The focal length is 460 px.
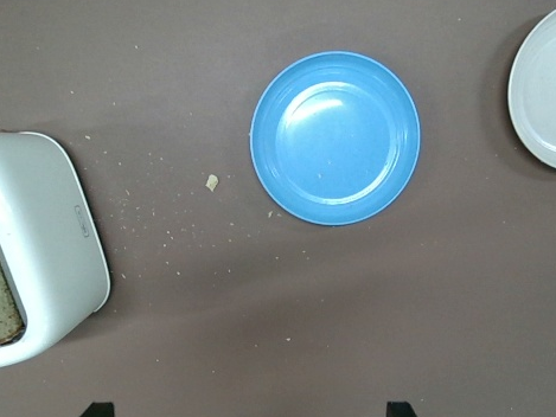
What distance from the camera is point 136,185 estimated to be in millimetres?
567

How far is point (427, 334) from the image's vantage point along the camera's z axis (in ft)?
1.959

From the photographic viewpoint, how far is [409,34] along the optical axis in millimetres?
550

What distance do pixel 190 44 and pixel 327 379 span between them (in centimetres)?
45.7

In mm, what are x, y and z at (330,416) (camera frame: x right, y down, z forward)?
(71, 285, 610)

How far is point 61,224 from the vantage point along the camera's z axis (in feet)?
1.578

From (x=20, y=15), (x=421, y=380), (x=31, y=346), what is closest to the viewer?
(x=31, y=346)

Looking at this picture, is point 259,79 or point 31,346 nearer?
point 31,346

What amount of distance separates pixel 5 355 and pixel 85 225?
0.166m

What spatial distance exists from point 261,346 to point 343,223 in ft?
0.644

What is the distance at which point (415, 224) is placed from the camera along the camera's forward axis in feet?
1.897

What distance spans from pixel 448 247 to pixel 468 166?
104 millimetres

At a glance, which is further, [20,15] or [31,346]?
[20,15]

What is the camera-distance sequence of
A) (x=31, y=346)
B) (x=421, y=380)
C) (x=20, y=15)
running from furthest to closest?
(x=421, y=380) → (x=20, y=15) → (x=31, y=346)

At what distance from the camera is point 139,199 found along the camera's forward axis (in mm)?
569

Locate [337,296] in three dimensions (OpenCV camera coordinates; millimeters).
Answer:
(77, 115, 589)

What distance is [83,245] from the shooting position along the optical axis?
1.704 ft

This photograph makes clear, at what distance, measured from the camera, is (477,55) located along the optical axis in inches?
21.78

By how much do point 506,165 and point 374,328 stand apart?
265mm

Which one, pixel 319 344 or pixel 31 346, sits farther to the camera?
pixel 319 344

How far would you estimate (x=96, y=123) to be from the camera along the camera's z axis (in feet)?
1.829

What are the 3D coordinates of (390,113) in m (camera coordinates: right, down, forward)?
(0.133, -0.112, 0.548)

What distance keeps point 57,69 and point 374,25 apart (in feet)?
1.228
